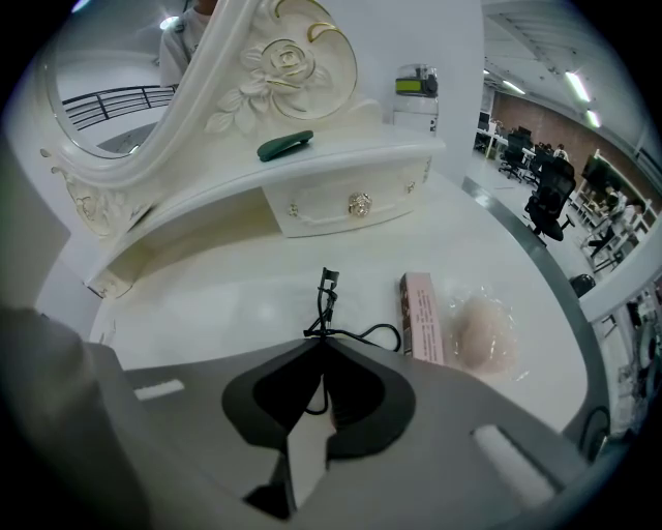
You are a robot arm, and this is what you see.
The vector from the pink box located at (418,316) to the spot at (257,253) has a length of 179mm.
The distance between the lens and the spot at (317,294) is 136mm.
From the look of it, the spot at (469,283) is 115mm from the camera.
